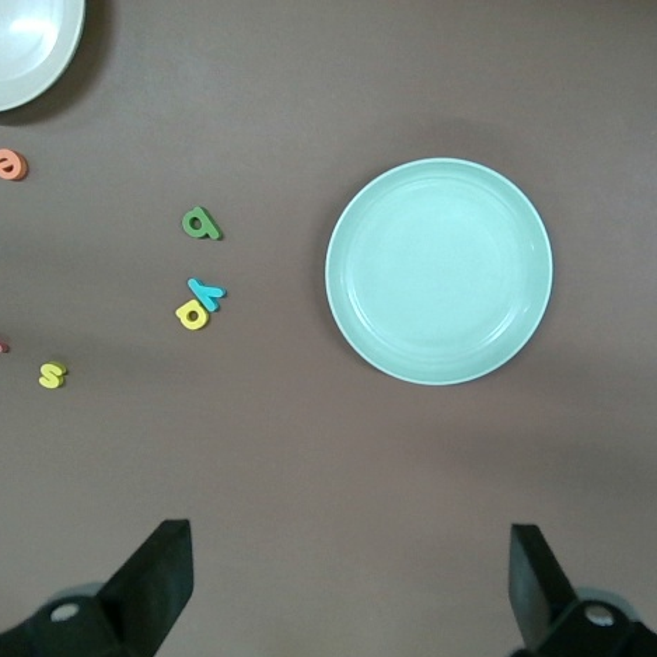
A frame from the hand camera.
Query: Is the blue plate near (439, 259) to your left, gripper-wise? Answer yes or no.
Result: no
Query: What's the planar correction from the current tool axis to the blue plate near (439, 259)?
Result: Shift 2.2in to the right and 3.6in up.
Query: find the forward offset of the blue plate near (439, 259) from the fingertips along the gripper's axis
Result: About 13.4in along the axis.
